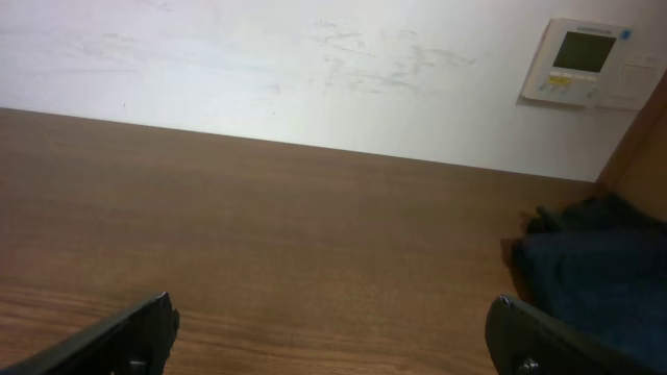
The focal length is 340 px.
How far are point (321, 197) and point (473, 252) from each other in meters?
0.208

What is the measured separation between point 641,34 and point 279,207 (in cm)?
60.2

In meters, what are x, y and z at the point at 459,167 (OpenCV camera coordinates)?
(0.240, -0.036, 0.630)

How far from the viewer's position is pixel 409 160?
0.628 metres

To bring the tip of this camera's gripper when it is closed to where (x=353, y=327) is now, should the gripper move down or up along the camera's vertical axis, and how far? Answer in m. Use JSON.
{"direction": "down", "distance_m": 0.088}

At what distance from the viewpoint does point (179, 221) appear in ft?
1.271

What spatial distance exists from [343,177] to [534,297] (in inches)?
11.71

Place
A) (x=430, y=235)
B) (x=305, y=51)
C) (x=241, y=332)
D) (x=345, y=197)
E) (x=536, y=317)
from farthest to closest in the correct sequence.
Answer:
(x=305, y=51)
(x=345, y=197)
(x=430, y=235)
(x=241, y=332)
(x=536, y=317)

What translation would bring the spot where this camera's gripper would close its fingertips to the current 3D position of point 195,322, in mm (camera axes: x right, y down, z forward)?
(-111, 77, 182)

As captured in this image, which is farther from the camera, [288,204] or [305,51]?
[305,51]

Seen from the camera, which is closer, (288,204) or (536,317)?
(536,317)

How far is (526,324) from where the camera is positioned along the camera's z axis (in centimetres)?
7.7

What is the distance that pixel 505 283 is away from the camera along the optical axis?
36.8 cm

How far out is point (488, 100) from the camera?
1.897 feet

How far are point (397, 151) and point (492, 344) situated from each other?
21.81 inches

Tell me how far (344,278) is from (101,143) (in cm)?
44.6

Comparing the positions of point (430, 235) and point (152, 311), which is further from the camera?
point (430, 235)

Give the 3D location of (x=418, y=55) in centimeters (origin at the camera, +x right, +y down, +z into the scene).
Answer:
(14.2, -21.1, 54.4)

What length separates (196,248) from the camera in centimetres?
35.3

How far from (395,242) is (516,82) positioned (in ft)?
1.209

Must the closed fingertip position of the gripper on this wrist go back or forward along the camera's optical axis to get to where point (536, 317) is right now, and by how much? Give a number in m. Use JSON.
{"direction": "back", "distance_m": 0.019}

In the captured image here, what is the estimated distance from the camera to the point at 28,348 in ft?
0.792

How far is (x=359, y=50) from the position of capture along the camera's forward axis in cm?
54.3

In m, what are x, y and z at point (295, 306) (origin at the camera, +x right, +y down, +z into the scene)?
(-0.032, 0.109, 0.305)

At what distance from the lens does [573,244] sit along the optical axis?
15.53 inches

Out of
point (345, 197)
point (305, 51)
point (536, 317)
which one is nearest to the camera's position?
point (536, 317)

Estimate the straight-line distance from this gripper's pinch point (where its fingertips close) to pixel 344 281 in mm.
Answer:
254
